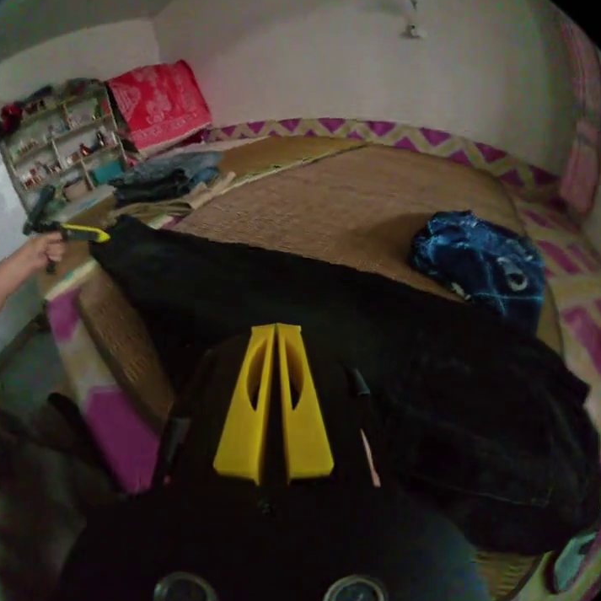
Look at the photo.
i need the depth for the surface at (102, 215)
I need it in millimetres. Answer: 916 mm
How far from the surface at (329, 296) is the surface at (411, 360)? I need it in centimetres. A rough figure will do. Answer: 16 cm
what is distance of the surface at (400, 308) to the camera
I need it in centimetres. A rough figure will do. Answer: 35 cm
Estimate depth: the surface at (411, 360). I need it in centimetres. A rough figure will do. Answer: 29 cm
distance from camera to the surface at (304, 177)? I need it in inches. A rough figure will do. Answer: 36 in
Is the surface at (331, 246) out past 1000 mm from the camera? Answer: no
